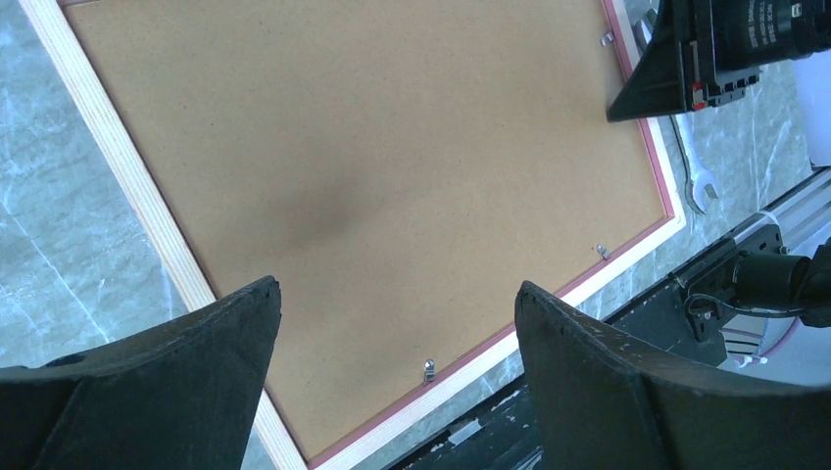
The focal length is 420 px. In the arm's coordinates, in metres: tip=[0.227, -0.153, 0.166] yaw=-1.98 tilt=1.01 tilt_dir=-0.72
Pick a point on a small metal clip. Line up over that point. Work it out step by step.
Small metal clip: at (431, 362)
Where the gripper would land: (306, 272)
Error right in the picture ≈ 0.099 m
Error up in the picture ≈ -0.070 m
Picture right, in the arm's axes = (cos(yaw), sin(yaw)) = (cos(-1.98), sin(-1.98)) = (-0.398, -0.917)
Picture up, in the arm's axes = (-sin(yaw), cos(yaw)) = (0.917, -0.398)
Move = error right × picture right + error up × picture up = 0.099 × (-0.398, -0.917) + (-0.070) × (0.917, -0.398) = (-0.104, -0.063) m
Target = tip + move = (0.227, -0.153) + (-0.104, -0.063) = (0.123, -0.216) m
Distance to move = √((-0.104)² + (-0.063)²) = 0.122 m
Lined up to begin with (within 0.02 m)? 0.122 ≥ 0.02, so no
